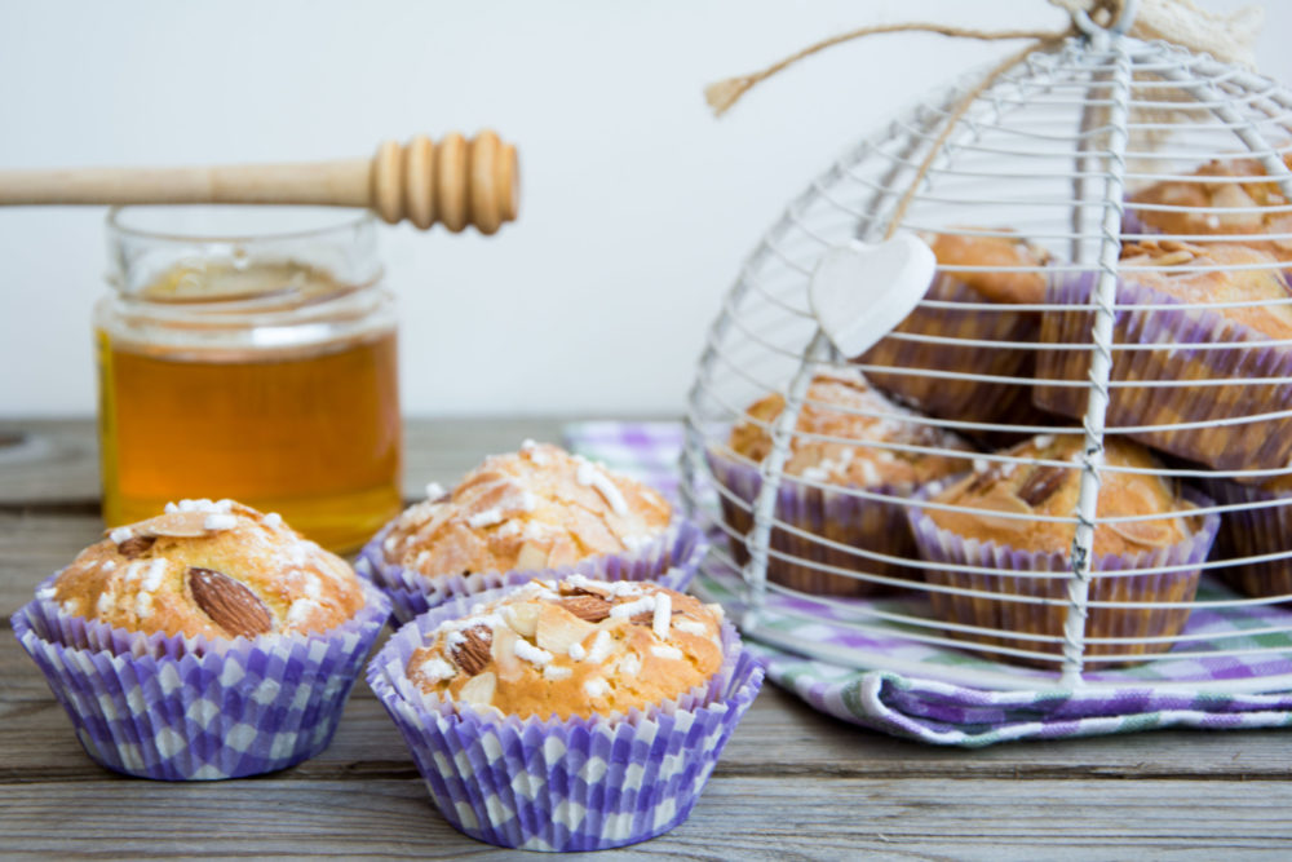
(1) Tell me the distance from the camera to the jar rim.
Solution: Along the camera's viewing axis, the jar rim is 0.519 meters out.
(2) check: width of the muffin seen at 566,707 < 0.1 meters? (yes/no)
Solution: Yes.
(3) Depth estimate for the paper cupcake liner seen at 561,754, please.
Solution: Measured from the camera, the paper cupcake liner seen at 561,754 is 0.373 meters away.
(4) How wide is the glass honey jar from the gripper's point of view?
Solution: To fit around the glass honey jar, the fingers should spread 0.077 meters.
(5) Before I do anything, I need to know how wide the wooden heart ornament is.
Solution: In reality, the wooden heart ornament is 0.027 meters wide.
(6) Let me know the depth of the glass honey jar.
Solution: The camera is separated from the glass honey jar by 0.493 meters.
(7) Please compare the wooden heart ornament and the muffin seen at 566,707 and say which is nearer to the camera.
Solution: Between the wooden heart ornament and the muffin seen at 566,707, the lens is nearest to the muffin.
